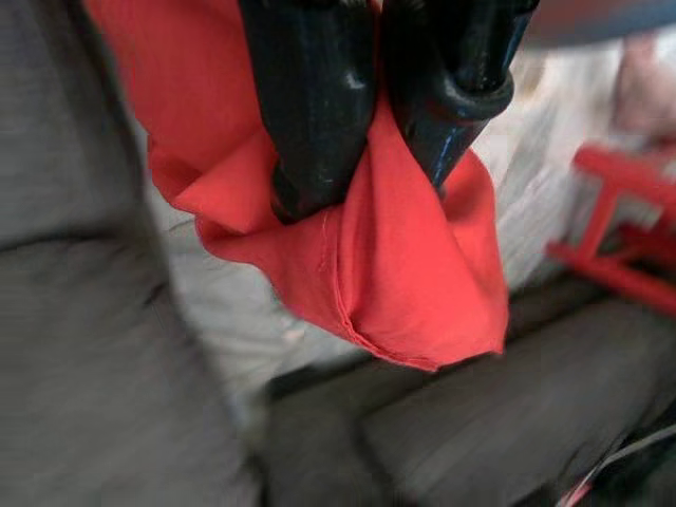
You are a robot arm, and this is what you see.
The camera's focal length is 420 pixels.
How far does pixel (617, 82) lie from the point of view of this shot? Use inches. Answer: 38.0 inches
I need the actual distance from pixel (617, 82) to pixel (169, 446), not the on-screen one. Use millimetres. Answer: 1151 millimetres
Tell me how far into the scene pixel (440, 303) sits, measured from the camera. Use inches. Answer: 2.9 inches
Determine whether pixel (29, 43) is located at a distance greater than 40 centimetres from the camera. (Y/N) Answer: N
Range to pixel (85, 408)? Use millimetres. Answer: 227 millimetres
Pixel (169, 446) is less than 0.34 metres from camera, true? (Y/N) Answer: Y
